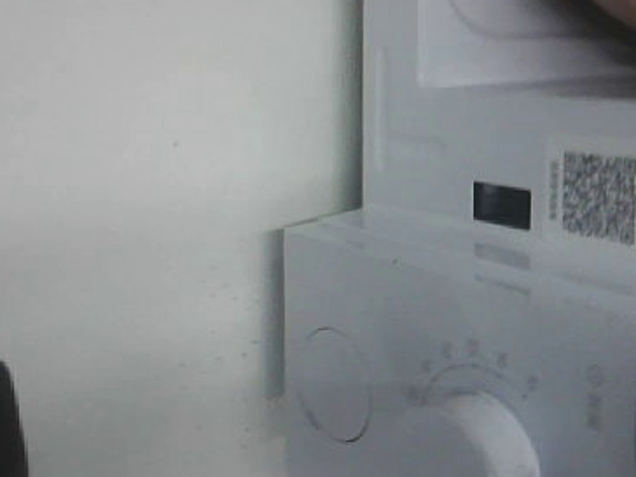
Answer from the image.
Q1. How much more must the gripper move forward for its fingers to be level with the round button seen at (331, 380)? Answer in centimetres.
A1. Approx. 11.3 cm.

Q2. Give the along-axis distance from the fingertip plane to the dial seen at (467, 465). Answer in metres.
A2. The dial seen at (467, 465): 0.067 m.

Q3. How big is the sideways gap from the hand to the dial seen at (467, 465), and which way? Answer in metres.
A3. About 0.036 m to the right, I think.

